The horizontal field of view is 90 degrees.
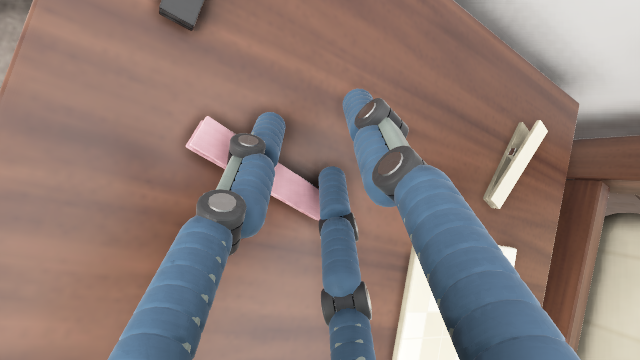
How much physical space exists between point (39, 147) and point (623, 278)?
0.526 m

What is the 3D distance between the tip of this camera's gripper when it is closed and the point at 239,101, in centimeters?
5.1

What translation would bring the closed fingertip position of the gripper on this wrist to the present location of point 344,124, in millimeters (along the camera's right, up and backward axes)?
(15, 19, -40)

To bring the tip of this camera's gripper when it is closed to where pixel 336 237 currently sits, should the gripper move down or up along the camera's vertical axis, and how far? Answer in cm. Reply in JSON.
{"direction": "down", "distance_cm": 4.2}

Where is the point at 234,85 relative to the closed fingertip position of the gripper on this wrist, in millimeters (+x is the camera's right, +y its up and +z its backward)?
(-46, 34, -5)

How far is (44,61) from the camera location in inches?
5.27

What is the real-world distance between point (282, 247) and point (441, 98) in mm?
165

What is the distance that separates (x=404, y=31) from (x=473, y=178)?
5.17 inches

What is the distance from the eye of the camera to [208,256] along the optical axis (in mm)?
84

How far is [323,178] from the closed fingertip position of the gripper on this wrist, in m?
0.021

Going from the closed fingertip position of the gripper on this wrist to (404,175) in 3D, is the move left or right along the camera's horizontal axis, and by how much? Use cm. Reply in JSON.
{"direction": "right", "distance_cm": 2.2}

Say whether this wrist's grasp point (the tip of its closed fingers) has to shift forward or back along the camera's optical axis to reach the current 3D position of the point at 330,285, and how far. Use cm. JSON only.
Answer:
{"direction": "back", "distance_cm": 4.2}

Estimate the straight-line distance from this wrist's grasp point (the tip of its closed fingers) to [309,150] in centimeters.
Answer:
2.9

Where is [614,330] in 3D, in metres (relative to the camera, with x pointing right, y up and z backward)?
(0.324, -0.165, -0.353)

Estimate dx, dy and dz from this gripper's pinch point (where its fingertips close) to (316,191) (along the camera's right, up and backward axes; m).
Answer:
(-0.002, -0.023, -0.021)

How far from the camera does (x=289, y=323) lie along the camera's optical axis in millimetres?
192

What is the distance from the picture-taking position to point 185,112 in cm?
16.1

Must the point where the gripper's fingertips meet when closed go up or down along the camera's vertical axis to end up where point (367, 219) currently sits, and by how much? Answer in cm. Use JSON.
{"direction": "down", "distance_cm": 4.3}

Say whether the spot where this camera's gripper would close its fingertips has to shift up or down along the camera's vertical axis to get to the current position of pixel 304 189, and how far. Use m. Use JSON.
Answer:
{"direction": "down", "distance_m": 0.022}

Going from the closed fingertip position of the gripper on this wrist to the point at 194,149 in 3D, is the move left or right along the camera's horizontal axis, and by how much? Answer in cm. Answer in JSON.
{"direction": "left", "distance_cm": 6.3}
